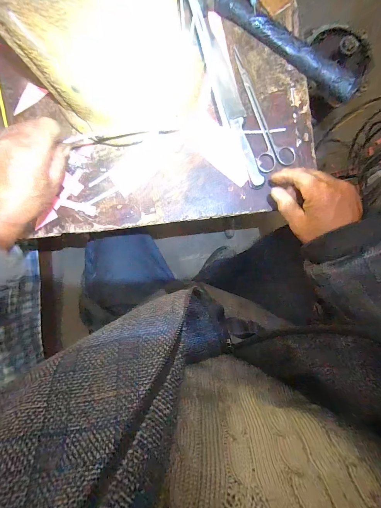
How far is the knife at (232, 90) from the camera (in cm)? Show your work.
Edge pixels: (208, 14), (256, 188)
Real span parallel to the image plane ≈ 29.1 cm
Span in pixels = √((256 - 208)² + (188 - 14)²) = 180 px
Focal length ≈ 250 px
Distance from the camera = focal length × real span / span in pixels = 250 × 29.1 / 180 = 40.4 cm
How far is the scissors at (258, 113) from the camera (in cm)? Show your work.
Edge pixels: (233, 47), (275, 167)
Real span parallel to the image plane ≈ 20.7 cm
Span in pixels = √((275 - 233)² + (167 - 47)²) = 127 px
Distance from the camera = focal length × real span / span in pixels = 250 × 20.7 / 127 = 40.7 cm
